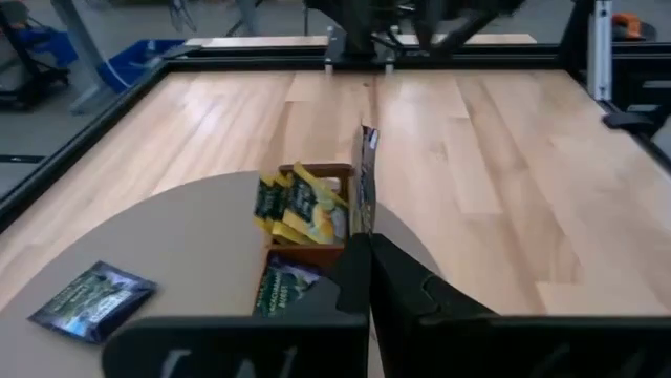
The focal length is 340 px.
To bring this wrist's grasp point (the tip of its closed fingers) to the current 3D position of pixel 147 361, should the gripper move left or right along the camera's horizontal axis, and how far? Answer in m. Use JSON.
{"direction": "left", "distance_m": 0.030}

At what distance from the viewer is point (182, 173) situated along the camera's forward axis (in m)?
0.411

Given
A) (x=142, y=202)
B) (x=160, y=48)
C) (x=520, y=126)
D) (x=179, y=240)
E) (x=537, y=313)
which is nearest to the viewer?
(x=537, y=313)

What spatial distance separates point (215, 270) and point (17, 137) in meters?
2.601

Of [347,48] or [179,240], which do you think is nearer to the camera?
[179,240]

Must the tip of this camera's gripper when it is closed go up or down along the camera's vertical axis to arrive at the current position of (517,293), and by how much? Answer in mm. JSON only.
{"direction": "down", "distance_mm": 64}

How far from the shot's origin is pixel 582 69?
558 millimetres

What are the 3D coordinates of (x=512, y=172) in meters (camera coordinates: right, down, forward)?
(0.200, -0.022, 0.388)

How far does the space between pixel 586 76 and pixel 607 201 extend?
29.8 cm

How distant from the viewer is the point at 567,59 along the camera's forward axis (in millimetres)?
568

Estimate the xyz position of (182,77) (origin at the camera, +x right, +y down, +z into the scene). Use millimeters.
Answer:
(-284, -210, 617)

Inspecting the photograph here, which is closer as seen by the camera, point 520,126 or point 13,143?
point 520,126

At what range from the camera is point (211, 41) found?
73.7 centimetres

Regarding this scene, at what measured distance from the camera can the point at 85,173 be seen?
419mm

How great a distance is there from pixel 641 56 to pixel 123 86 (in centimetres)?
269.4

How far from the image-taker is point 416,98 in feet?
1.728

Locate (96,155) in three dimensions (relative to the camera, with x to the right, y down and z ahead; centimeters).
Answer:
(-32.0, -4.8, 44.6)

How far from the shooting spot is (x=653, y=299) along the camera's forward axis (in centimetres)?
26.8

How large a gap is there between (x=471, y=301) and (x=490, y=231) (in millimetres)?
290

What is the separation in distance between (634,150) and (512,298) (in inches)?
11.55

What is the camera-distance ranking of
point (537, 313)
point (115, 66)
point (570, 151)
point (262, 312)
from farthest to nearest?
point (115, 66) → point (570, 151) → point (537, 313) → point (262, 312)

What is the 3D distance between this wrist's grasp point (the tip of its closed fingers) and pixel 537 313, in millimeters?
226

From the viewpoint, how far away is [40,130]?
2.112m

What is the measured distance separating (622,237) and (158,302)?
16.57 inches

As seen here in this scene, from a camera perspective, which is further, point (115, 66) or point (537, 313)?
point (115, 66)

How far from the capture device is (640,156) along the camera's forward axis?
1.315ft

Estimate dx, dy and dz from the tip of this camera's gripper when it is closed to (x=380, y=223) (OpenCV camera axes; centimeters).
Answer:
(3.1, 1.2, 22.9)
